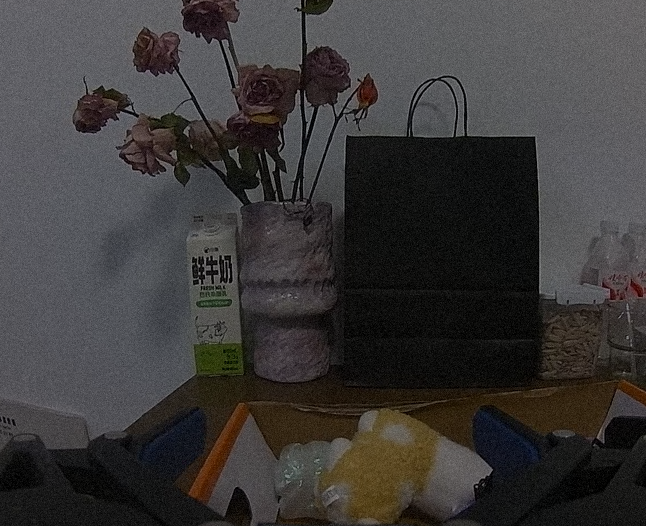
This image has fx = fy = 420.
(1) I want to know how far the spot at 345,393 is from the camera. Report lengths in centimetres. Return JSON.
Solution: {"estimate_cm": 51.7}
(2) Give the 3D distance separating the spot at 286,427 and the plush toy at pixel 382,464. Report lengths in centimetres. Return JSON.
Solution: {"estimate_cm": 11.1}
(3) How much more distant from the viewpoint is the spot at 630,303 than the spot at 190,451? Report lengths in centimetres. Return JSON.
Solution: {"estimate_cm": 37.2}
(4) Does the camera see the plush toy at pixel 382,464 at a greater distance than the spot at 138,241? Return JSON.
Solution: {"estimate": false}
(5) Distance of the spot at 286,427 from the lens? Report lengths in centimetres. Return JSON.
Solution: {"estimate_cm": 30.8}
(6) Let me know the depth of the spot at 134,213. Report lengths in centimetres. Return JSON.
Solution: {"estimate_cm": 70.8}
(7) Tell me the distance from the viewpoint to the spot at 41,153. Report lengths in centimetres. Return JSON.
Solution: {"estimate_cm": 74.1}
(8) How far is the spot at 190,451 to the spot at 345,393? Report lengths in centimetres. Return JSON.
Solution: {"estimate_cm": 41.4}
